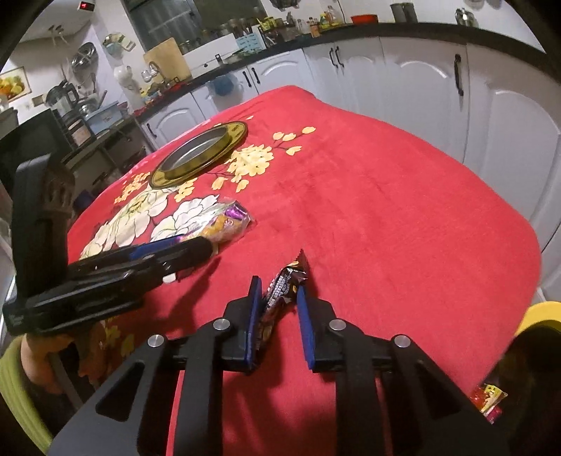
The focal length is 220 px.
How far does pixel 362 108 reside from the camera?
0.948 meters

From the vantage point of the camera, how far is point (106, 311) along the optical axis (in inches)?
3.13

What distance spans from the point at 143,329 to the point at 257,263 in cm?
11.5

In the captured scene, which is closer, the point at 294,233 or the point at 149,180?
the point at 294,233

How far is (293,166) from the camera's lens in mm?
215

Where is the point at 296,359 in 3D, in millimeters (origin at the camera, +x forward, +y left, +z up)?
(99, -9, -68)

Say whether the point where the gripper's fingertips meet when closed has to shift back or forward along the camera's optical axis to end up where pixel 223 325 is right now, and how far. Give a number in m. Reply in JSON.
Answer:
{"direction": "back", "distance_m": 0.051}

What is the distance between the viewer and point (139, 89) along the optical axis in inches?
52.27

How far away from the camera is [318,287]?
0.124 metres

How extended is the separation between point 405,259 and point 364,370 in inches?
3.26

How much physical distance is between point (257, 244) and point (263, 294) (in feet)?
0.143

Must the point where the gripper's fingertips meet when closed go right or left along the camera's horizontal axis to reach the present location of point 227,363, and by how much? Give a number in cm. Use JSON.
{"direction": "left", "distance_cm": 2.0}

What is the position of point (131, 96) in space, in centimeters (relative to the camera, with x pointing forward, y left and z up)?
(124.9, 126.8, 114.6)

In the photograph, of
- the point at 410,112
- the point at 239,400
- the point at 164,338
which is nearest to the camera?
the point at 164,338

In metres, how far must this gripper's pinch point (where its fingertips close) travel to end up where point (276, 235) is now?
0.047

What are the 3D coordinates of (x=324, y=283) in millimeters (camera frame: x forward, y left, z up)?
(124, -27, -32)

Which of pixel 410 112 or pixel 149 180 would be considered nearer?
pixel 149 180

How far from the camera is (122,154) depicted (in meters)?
1.245

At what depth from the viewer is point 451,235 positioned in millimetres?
109

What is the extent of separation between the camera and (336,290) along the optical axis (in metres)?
0.118

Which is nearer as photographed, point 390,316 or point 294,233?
point 390,316

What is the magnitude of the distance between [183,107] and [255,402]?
5.216 ft

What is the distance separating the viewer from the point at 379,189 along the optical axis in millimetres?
157

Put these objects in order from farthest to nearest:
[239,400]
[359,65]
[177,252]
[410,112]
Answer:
[359,65]
[410,112]
[177,252]
[239,400]

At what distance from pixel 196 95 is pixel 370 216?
1.503 metres

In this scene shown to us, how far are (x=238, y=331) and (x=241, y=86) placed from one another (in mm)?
1536

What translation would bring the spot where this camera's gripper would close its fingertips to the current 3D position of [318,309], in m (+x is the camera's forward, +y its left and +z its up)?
(-0.038, -0.017, 0.001)
